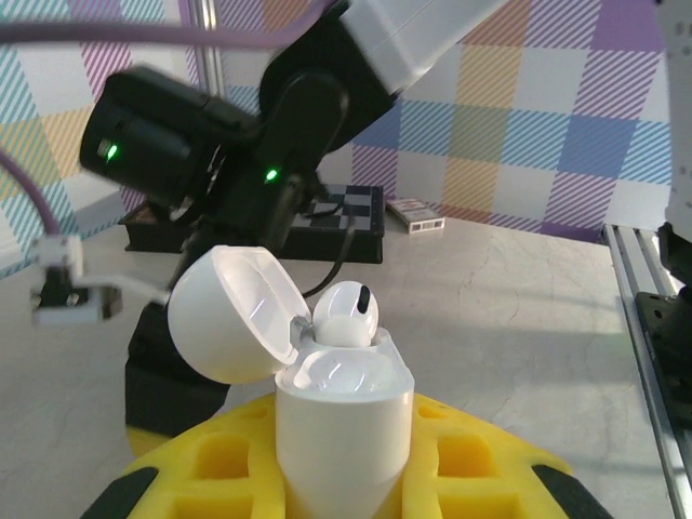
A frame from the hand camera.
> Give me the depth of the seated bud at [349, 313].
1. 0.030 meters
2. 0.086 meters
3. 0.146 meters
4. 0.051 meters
2.
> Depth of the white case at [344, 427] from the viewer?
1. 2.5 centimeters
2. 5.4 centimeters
2.
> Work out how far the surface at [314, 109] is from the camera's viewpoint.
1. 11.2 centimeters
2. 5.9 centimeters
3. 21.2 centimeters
3.
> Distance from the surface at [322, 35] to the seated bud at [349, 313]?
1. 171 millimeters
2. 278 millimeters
1.
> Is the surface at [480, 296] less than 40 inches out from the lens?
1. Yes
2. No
1.
